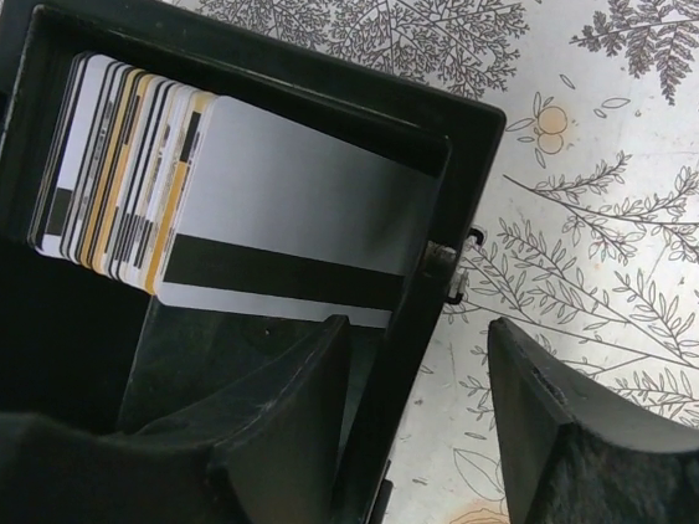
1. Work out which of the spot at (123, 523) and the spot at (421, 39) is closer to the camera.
the spot at (123, 523)
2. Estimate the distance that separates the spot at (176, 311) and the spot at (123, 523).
about 17.4 centimeters
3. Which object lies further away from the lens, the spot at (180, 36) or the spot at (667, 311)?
the spot at (667, 311)
